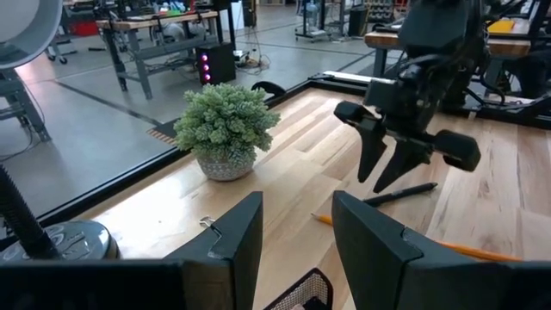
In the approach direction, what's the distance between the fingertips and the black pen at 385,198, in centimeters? 25.5 centimeters
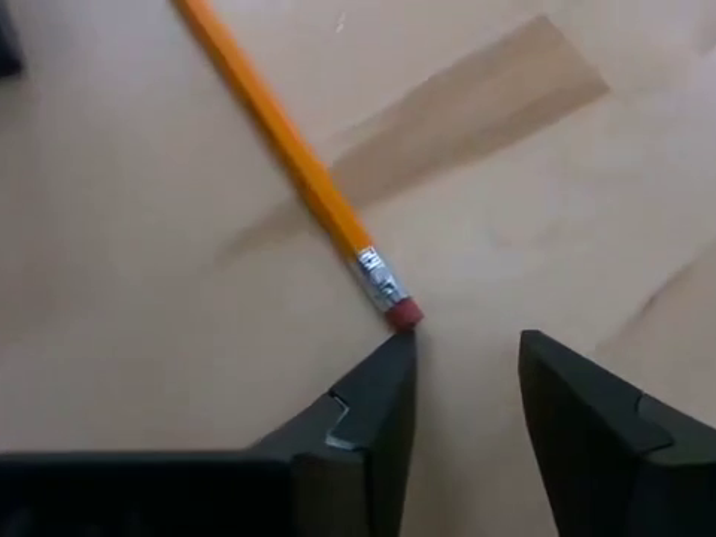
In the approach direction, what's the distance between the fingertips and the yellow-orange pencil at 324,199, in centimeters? 1.6 centimeters
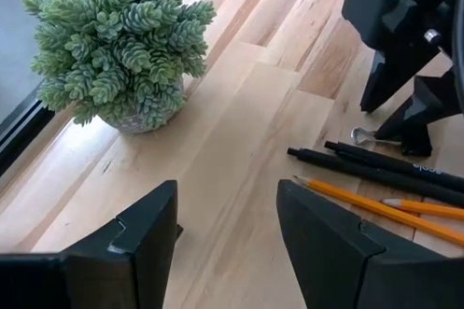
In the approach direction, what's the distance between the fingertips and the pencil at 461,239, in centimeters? 6.8 centimeters
